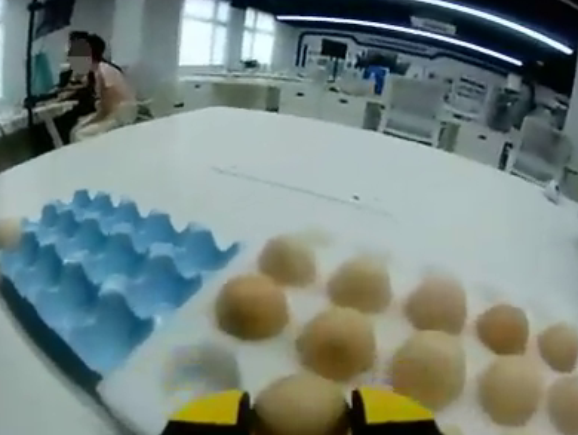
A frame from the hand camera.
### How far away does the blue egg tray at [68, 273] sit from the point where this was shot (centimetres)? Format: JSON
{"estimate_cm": 17.5}

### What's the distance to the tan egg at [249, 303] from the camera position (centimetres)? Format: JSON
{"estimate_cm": 16.4}

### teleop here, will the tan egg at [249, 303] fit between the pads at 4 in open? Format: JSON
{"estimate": true}

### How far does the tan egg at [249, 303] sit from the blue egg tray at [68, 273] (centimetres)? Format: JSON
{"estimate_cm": 13.7}

